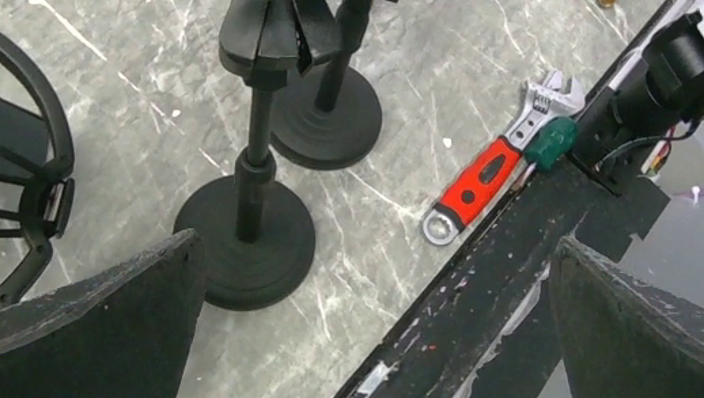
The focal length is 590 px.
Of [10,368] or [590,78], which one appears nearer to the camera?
[10,368]

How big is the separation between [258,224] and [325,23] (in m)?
0.259

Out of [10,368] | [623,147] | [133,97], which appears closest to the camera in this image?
[10,368]

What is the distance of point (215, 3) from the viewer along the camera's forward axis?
56.0 cm

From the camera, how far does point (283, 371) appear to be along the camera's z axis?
0.448 m

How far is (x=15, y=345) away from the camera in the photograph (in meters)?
0.082

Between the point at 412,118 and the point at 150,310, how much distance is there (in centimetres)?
45.8

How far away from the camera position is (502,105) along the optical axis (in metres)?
0.586

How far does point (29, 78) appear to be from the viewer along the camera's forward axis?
0.182 meters

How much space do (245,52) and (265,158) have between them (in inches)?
5.65

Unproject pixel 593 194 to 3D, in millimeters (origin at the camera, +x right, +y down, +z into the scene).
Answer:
(239, -4, 562)

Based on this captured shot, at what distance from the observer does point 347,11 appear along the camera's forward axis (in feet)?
1.307

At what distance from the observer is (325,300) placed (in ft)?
1.554

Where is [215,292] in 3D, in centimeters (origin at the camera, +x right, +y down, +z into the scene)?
(-10.0, 6.9, 44.5)

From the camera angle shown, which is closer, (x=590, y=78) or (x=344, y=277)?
(x=344, y=277)

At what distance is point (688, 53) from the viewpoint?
475 mm

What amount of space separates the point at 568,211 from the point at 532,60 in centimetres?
17.6

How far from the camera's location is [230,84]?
0.531 m

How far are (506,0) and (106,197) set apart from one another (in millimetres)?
462

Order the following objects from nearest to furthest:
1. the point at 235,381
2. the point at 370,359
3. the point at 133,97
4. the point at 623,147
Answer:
the point at 235,381 < the point at 370,359 < the point at 133,97 < the point at 623,147

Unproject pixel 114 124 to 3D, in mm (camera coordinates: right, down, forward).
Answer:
(-193, -62, 494)

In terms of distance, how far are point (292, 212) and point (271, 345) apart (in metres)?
0.106

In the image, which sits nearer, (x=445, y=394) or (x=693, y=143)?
(x=445, y=394)
